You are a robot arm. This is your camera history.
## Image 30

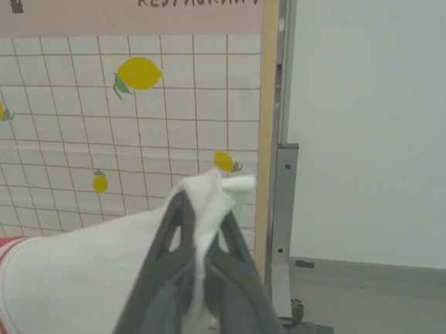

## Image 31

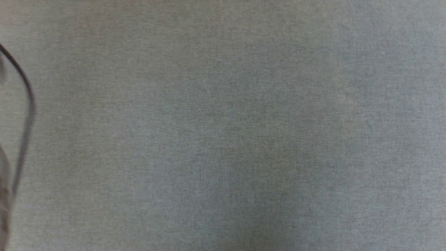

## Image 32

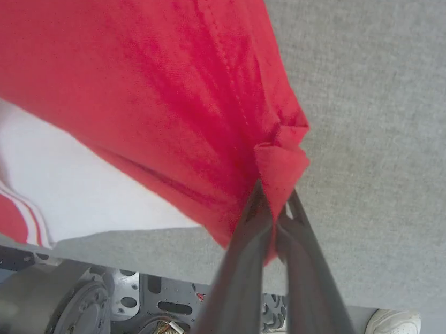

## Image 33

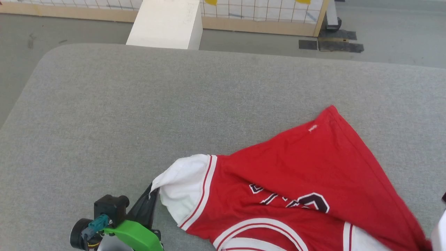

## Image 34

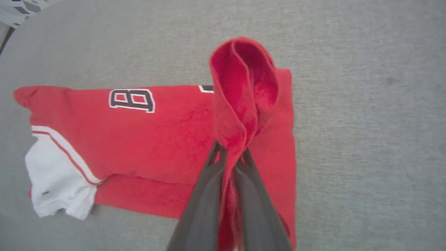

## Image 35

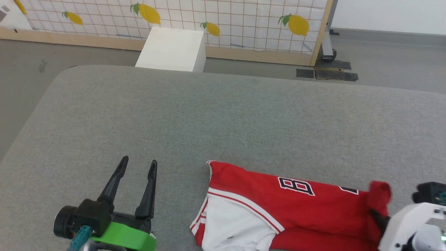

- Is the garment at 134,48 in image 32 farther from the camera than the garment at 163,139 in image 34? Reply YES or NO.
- NO.
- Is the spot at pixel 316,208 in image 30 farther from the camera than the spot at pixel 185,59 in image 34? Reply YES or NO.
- YES.
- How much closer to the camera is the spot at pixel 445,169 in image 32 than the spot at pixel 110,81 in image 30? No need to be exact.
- 19 inches.
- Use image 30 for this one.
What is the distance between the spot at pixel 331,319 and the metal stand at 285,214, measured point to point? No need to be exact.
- 10 inches.
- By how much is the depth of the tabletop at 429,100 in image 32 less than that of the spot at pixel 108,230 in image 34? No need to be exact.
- 3 inches.
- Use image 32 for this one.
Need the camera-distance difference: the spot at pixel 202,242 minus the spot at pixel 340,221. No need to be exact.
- 1 inch.
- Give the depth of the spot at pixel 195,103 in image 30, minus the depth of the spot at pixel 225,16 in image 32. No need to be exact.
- 20 inches.
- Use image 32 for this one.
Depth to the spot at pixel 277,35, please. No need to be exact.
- 4 inches.
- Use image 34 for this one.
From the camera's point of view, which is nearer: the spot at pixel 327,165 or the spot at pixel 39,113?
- The spot at pixel 327,165.
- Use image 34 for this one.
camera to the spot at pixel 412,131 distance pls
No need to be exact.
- 5 inches.
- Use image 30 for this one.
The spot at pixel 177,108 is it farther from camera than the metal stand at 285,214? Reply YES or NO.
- NO.
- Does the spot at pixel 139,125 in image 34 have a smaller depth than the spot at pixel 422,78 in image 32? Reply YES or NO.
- NO.
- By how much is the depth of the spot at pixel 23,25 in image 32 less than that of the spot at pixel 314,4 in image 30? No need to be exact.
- 22 inches.
